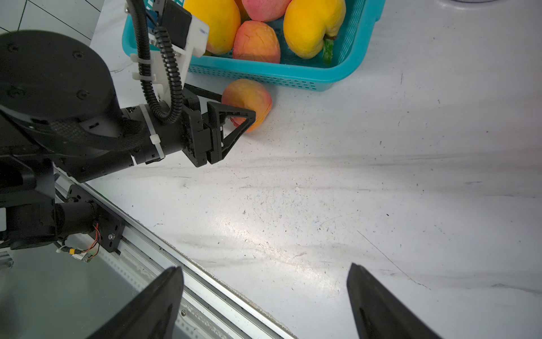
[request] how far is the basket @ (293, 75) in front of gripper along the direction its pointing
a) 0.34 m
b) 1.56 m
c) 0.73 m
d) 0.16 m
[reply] d
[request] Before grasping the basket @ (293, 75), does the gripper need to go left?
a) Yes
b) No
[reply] b
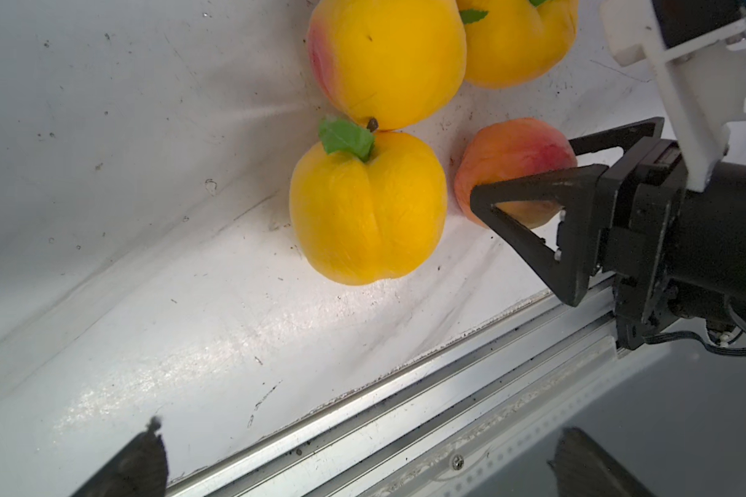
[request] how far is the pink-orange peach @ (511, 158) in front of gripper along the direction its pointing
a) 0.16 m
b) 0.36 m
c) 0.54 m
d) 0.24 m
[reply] a
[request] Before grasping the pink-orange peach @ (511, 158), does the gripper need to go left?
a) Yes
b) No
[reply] b
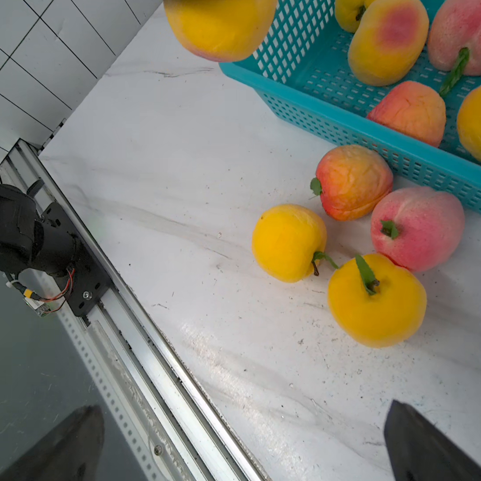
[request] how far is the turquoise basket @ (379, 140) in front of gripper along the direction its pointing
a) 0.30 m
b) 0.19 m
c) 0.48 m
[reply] b
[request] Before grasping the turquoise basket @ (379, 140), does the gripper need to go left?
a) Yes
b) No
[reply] b
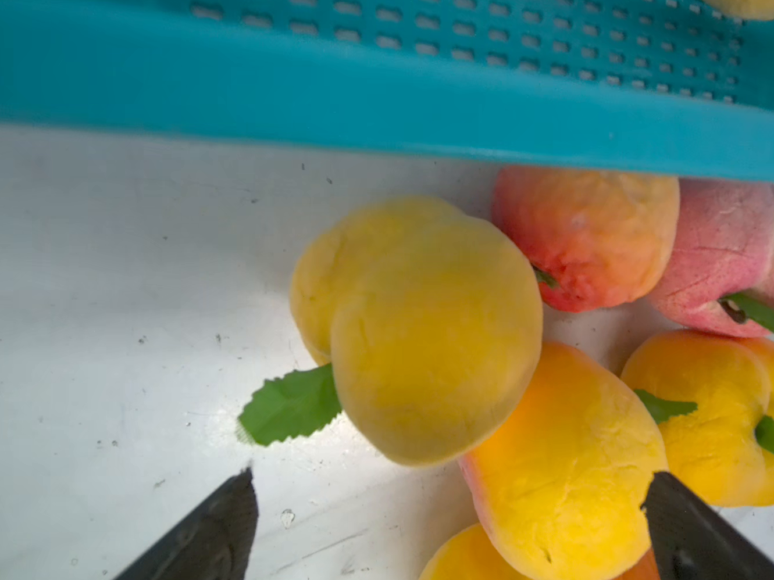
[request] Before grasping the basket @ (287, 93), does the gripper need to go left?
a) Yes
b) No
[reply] a
